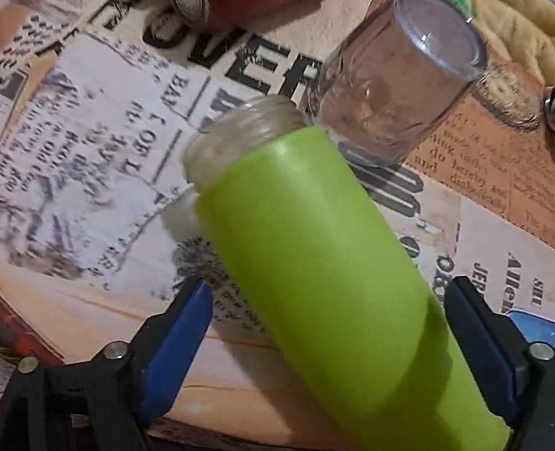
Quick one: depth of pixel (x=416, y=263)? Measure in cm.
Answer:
From where the picture was taken, pixel (x=416, y=263) is about 17.9 cm away.
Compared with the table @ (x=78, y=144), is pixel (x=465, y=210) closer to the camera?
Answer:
No.
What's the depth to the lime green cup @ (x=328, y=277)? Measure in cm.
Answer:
In camera coordinates, the lime green cup @ (x=328, y=277) has a depth of 10.7 cm.
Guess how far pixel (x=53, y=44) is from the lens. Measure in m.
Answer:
The depth of pixel (x=53, y=44) is 0.246 m.
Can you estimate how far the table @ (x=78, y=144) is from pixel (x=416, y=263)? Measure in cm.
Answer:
Straight-line distance, pixel (x=416, y=263) to the table @ (x=78, y=144): 19.1 cm.
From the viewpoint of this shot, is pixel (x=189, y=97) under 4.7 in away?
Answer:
No.
